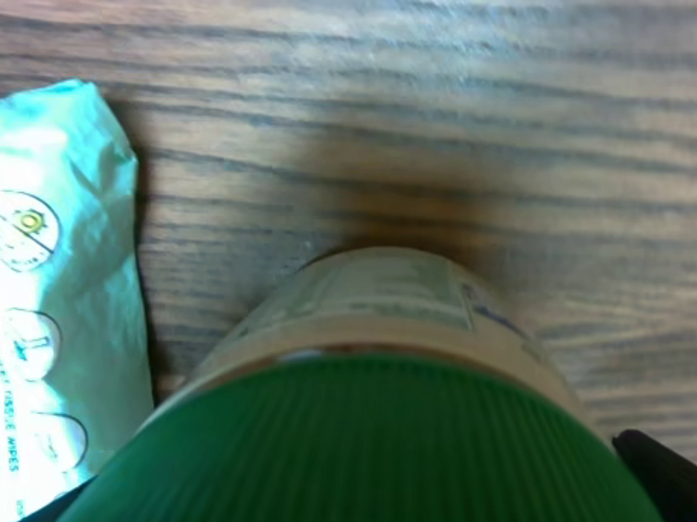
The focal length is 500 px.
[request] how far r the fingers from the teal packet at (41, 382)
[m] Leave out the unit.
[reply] 0.066
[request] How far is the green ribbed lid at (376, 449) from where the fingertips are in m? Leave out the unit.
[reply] 0.046
